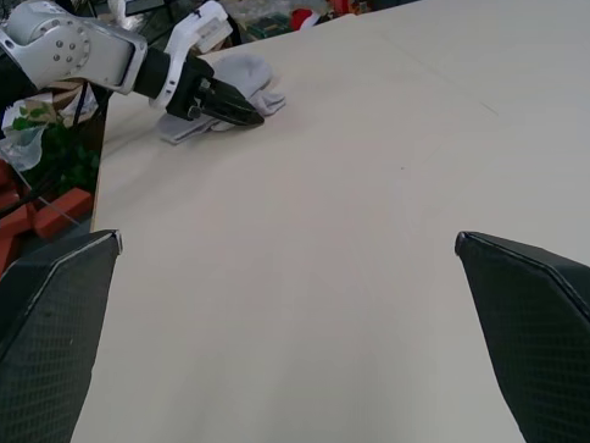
**Question:** the spot at pixel column 352, row 0 or the spot at pixel column 279, row 132 nearer to camera
Return JSON.
**Answer:** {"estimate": "spot at pixel column 279, row 132"}

**Question:** the spot at pixel column 126, row 38 or the spot at pixel column 522, row 315 nearer to camera
Return JSON.
**Answer:** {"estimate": "spot at pixel column 522, row 315"}

**Question:** the spot at pixel column 257, row 155 or the spot at pixel column 357, row 316 nearer to camera
Return JSON.
**Answer:** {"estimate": "spot at pixel column 357, row 316"}

**Question:** distance from camera to the spot at pixel column 63, row 293 in centimetres? Return JSON.
**Answer:** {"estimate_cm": 7.2}

